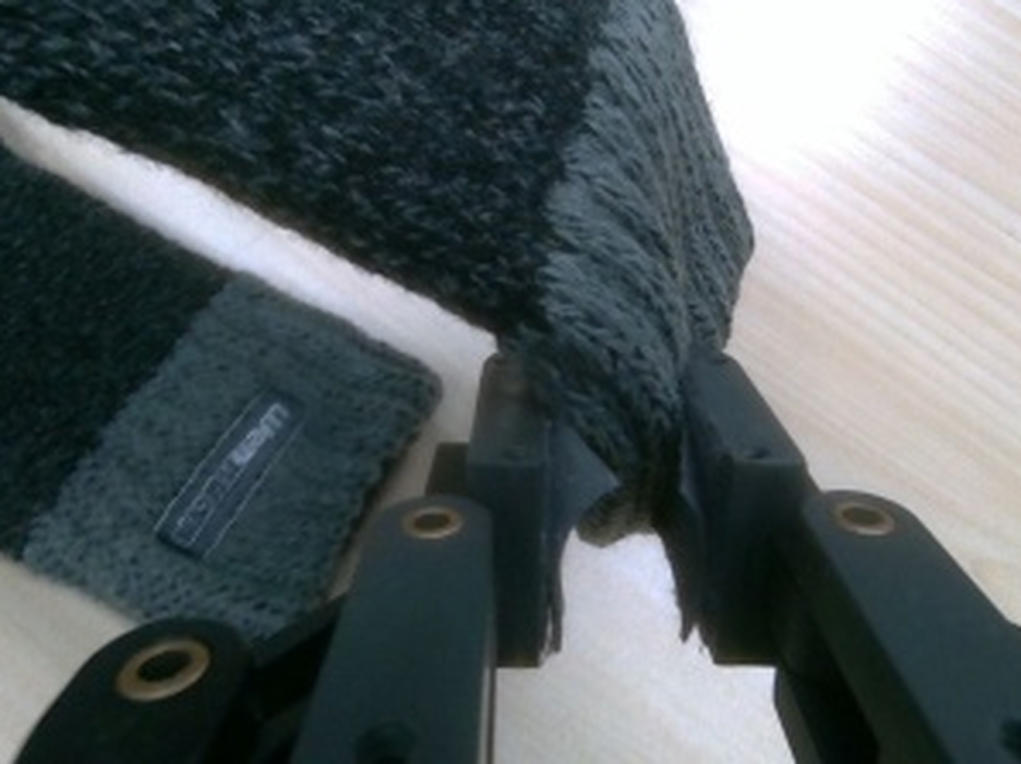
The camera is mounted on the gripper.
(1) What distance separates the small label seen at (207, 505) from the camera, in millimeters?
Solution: Roughly 164 millimeters.
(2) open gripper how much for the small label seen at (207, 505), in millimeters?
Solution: About 13 millimeters.
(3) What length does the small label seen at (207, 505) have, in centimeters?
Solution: 4 centimeters end to end.
